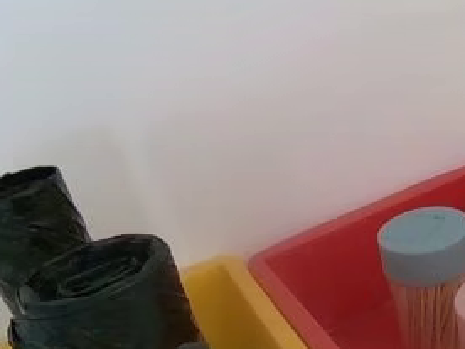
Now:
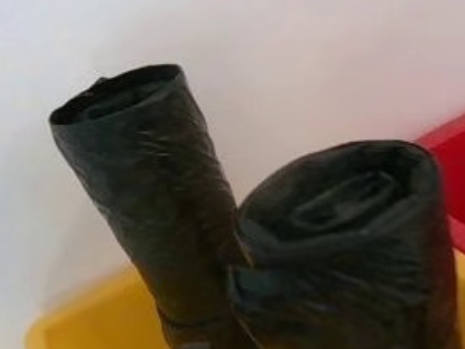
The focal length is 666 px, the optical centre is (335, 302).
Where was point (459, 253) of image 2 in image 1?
[293, 334]
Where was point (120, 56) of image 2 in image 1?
[38, 155]
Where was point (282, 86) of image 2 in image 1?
[178, 185]
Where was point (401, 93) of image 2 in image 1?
[287, 195]
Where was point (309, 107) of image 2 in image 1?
[203, 203]
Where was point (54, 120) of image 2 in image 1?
out of view
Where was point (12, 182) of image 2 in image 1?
out of view
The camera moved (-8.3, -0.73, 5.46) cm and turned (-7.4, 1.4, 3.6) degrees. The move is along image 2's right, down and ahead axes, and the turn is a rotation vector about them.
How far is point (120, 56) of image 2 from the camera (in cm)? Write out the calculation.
Same point in image 1: (38, 155)
Lens distortion: small
Corrected for the turn = (38, 155) rotated by (7.4, -1.4, -3.6) degrees = (-5, 80)
Disparity in x = -5 - 120 = -125 px
Pixels from centre = -5 - 335 = -340 px
Depth = (focal length * move right - pixels from centre * move ahead) / disparity = (666 * (-8.3) - (-340) * 5.46) / (-125) = (-5527.8 - (-1856.4)) / (-125) = -3671.4 / (-125) = 29.4 cm
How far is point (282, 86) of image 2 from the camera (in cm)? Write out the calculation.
Same point in image 1: (178, 185)
Lens distortion: small
Corrected for the turn = (178, 185) rotated by (7.4, -1.4, -3.6) degrees = (145, 104)
Disparity in x = 145 - 282 = -137 px
Pixels from centre = 145 - 335 = -190 px
Depth = (focal length * move right - pixels from centre * move ahead) / disparity = (666 * (-8.3) - (-190) * 5.46) / (-137) = (-5527.8 - (-1037.4)) / (-137) = -4490.4 / (-137) = 32.8 cm
